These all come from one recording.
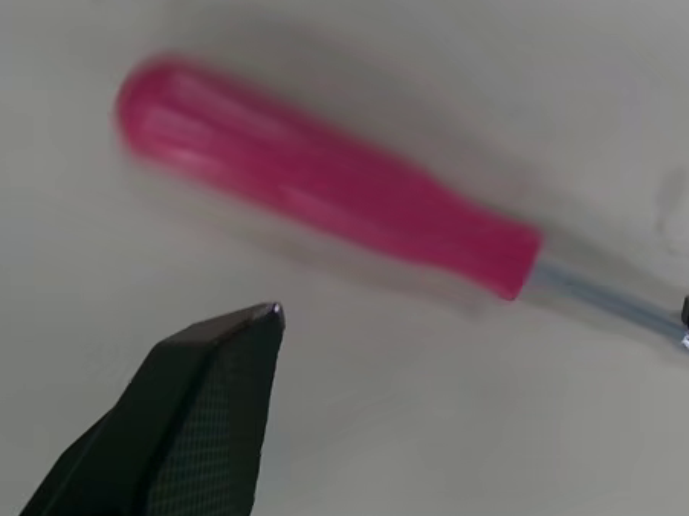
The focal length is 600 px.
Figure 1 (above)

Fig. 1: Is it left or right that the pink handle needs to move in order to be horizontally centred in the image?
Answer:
right
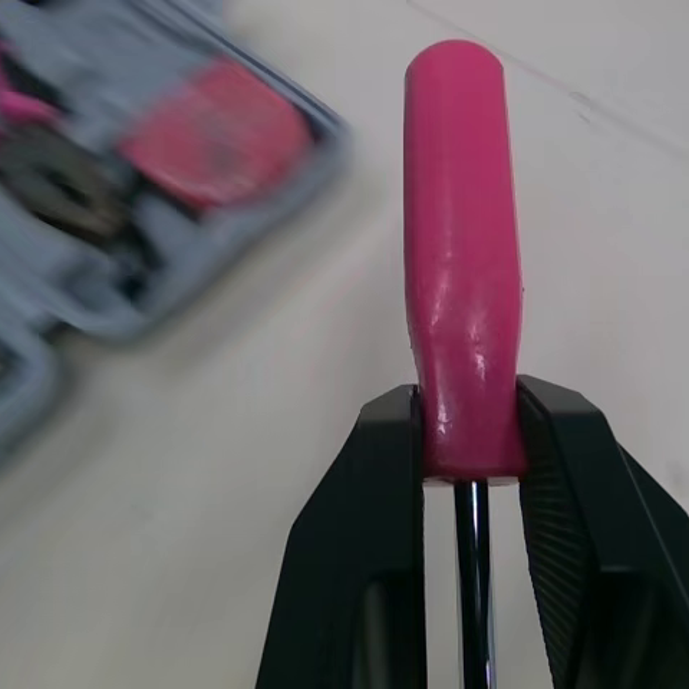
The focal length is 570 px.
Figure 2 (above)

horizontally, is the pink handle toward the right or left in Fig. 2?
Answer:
right
